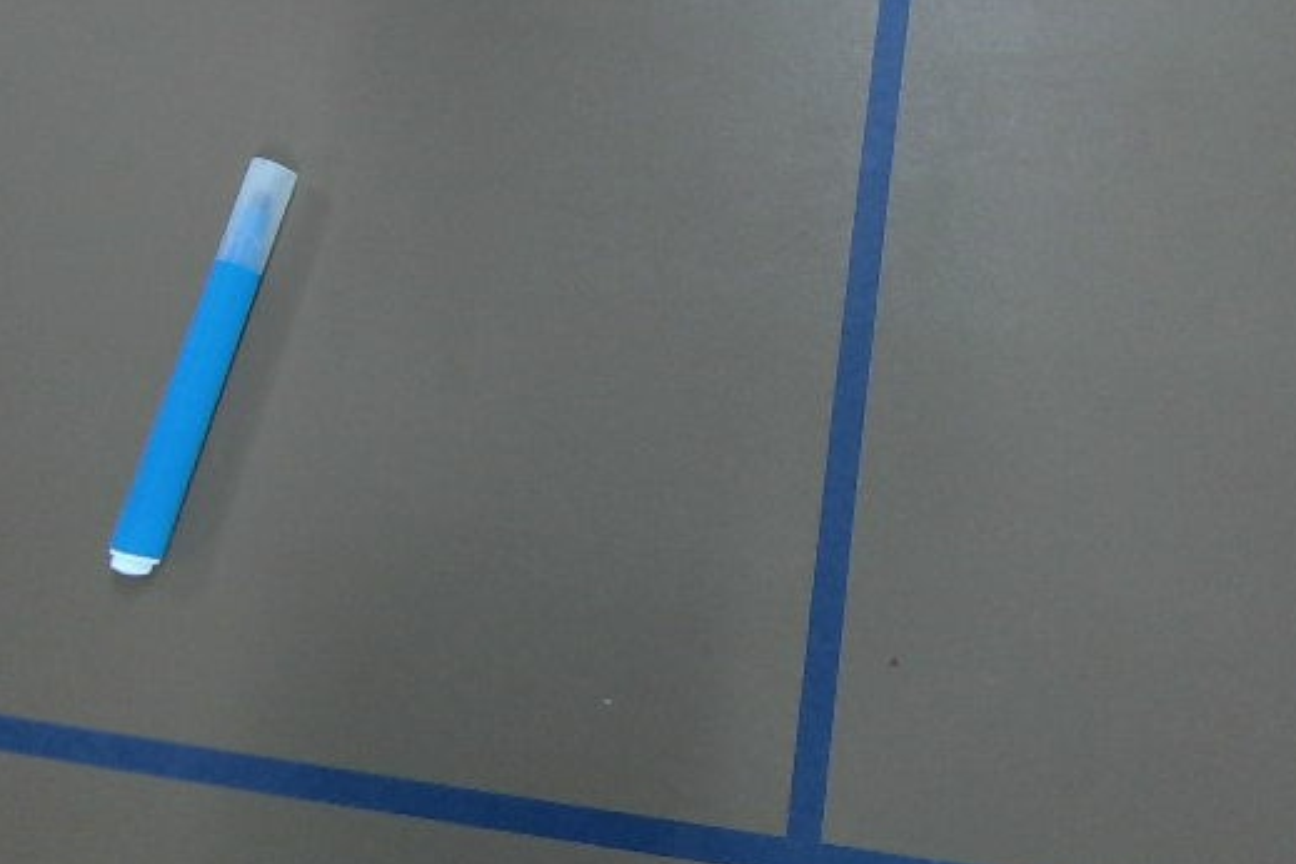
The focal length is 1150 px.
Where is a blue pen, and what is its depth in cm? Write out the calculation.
Pixel: (141, 543)
Endpoints: (129, 573), (276, 164)
Apparent span = sqrt((276 - 129)**2 + (573 - 164)**2) = 435 px
Actual span ~ 13.3 cm
Depth = focal length * actual span / apparent span = 1150 * 13.3 / 435 = 35.2 cm
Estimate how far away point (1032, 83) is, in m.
0.379
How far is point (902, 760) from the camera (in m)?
0.333
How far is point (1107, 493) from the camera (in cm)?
34.8
